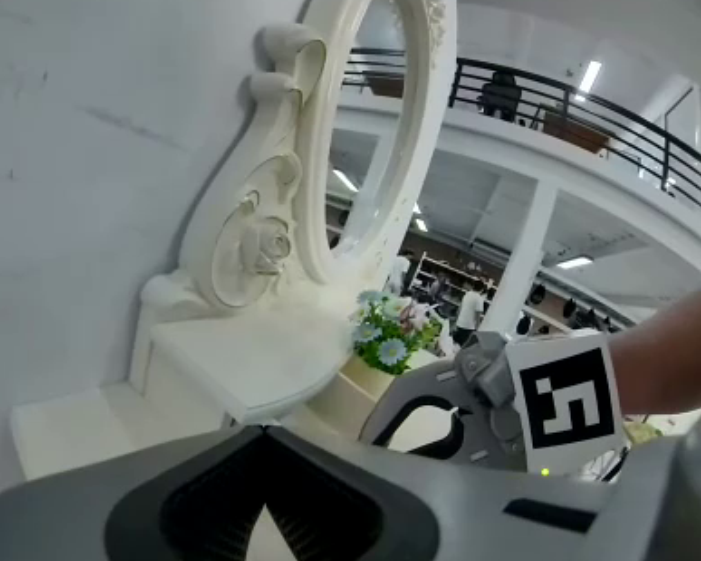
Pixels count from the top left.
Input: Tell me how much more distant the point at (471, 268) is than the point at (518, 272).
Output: The point at (471, 268) is 240.0 cm farther back.
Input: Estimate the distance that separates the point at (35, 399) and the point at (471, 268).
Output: Best guess: 552.8 cm.
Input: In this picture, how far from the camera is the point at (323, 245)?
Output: Maybe 41.8 cm.
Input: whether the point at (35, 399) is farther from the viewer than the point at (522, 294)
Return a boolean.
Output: False
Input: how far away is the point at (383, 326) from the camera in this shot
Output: It's about 36.9 cm away.
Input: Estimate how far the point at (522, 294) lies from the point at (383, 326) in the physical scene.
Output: My estimate is 279.2 cm.
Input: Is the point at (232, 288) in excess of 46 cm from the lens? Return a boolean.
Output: False
